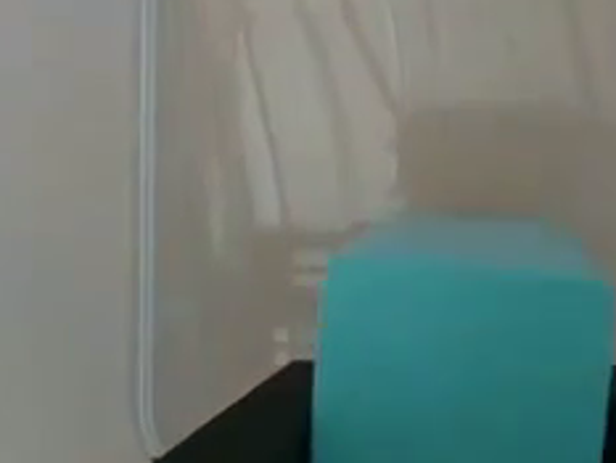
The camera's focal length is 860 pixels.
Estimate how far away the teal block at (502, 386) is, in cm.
8.7
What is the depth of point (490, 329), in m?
0.086
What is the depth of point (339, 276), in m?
0.087
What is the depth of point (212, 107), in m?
0.156
